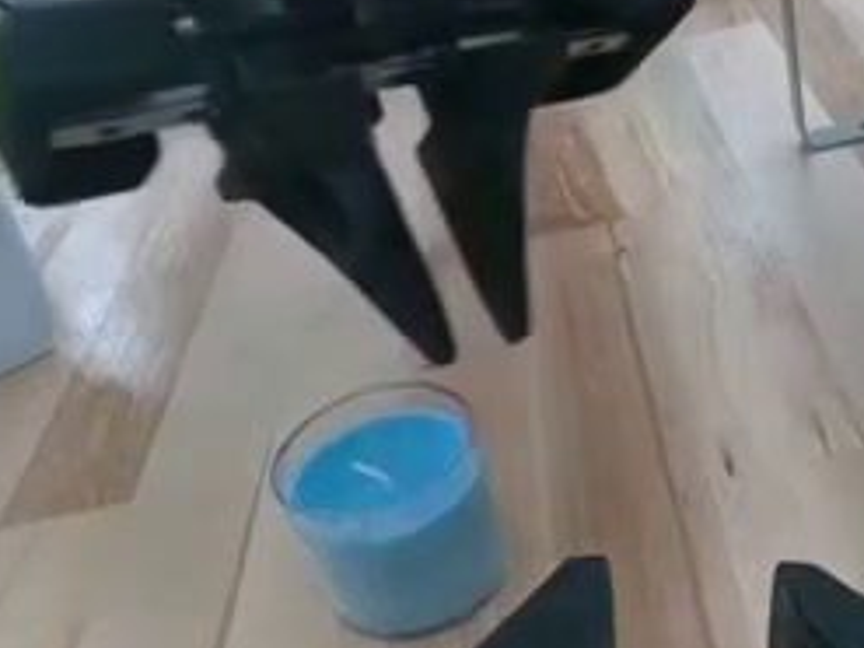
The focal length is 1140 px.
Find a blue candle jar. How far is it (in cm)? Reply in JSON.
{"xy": [379, 464], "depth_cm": 28.2}
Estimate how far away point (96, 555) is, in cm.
33.9
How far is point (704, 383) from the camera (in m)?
0.348
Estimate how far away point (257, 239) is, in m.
0.498
